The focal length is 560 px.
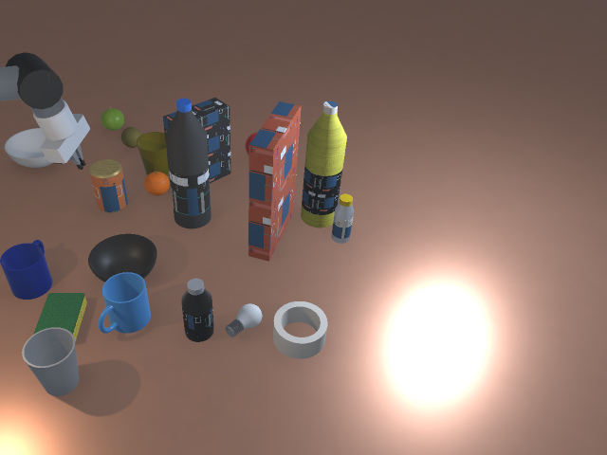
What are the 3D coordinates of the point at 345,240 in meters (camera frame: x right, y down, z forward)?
(0.100, 0.030, 1.328)

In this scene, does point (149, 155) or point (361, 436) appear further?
point (149, 155)

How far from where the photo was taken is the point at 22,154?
149.2cm

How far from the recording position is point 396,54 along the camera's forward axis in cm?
216.4

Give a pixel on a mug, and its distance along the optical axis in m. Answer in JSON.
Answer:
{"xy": [30, 277], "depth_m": 1.107}

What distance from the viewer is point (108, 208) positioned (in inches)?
52.87

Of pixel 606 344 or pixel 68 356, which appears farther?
pixel 606 344

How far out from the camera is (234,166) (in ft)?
5.043

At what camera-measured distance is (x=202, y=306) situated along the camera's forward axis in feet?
3.385

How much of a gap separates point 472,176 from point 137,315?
0.986 metres

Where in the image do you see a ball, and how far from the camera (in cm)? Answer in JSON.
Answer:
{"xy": [130, 136], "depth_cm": 153.1}

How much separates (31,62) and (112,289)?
480 millimetres

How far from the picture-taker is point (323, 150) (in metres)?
1.222

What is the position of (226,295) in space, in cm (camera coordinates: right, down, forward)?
(-16.3, 14.3, 118.5)

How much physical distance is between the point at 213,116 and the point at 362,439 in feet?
2.654

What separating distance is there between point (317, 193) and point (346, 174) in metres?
0.264

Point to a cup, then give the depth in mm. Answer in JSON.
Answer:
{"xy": [50, 353], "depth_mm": 992}

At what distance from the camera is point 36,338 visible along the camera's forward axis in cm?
95.9

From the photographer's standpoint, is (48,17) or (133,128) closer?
(133,128)

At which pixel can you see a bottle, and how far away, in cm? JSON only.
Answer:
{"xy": [323, 168], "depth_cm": 125.2}

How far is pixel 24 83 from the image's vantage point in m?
1.092
